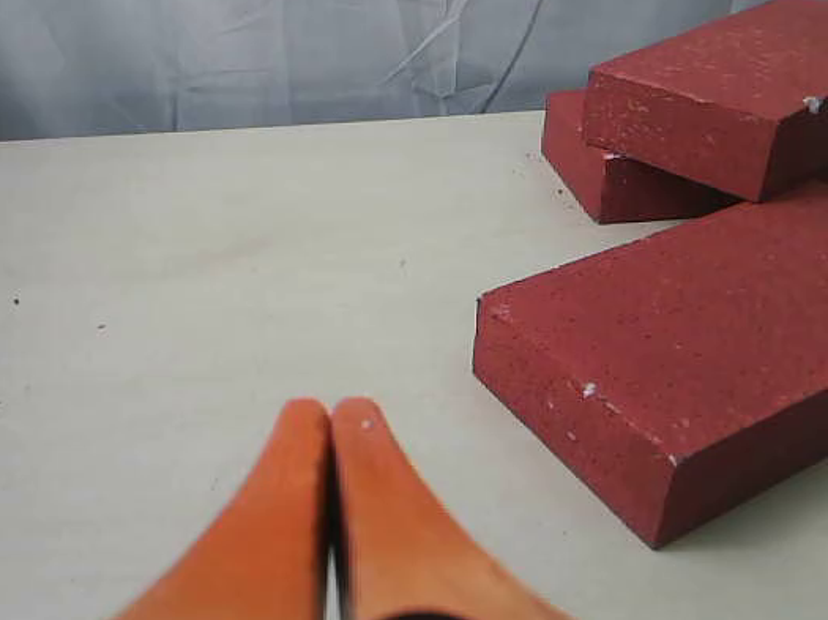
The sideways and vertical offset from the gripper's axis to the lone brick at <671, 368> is 0.140 meters to the right and 0.084 meters down.
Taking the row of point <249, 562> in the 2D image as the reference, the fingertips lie above it.
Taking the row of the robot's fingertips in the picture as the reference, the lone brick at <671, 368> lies above it.
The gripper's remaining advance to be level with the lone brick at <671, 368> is 0.181 meters.
